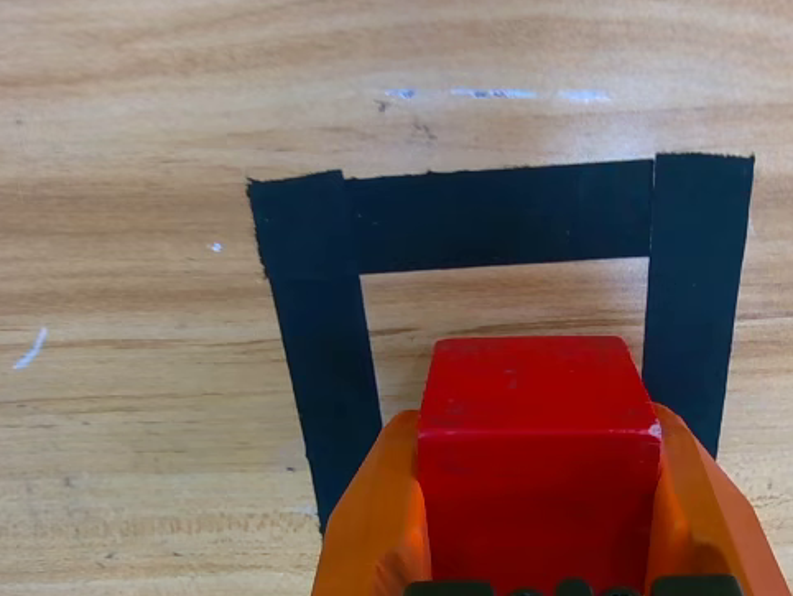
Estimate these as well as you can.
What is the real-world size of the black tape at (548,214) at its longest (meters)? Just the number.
0.062
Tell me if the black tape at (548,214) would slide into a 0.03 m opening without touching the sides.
yes
